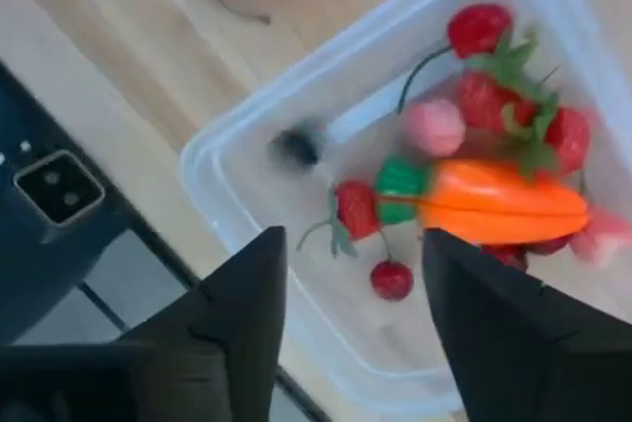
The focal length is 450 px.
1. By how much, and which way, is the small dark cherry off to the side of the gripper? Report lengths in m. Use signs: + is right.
+0.028
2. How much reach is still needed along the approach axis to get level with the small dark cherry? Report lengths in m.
0.125
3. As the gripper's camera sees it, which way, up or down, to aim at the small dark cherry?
down
